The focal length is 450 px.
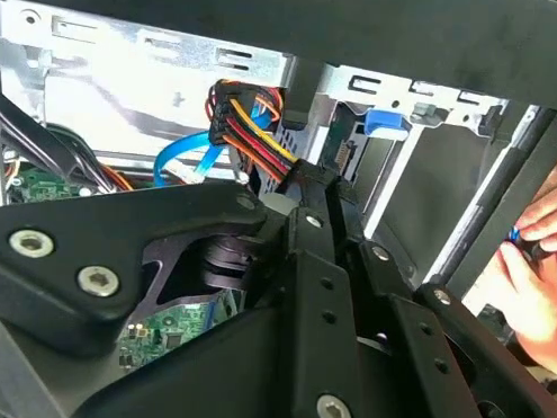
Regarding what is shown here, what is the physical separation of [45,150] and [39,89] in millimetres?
67

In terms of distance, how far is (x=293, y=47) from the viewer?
139mm

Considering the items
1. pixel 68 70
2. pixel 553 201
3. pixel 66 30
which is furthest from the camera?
pixel 553 201

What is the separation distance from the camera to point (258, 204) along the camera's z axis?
11.8 centimetres

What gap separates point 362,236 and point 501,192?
105mm

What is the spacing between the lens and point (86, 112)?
31.2 centimetres

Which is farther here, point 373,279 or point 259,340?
point 373,279

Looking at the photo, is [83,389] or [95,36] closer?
[83,389]

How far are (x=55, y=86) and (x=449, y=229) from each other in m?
0.26

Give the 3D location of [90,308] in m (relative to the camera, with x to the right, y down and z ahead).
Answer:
(-0.029, 0.015, 0.068)

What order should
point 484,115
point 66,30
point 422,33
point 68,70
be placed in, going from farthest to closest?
point 68,70 → point 484,115 → point 422,33 → point 66,30

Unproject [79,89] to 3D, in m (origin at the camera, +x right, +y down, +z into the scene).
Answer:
(-0.134, -0.080, 0.302)

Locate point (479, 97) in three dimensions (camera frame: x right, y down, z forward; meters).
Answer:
(0.079, -0.044, 0.173)

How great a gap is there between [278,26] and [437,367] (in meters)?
0.10

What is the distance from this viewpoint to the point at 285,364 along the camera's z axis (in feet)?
0.24

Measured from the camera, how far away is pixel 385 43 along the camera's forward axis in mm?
145

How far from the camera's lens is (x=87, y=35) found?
0.414ft

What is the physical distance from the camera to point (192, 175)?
28.9cm

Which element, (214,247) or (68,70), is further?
(68,70)

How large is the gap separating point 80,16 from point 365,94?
0.306 ft

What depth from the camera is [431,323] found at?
0.321 feet

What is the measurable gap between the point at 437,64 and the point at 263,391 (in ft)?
0.42

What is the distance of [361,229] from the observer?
0.459ft
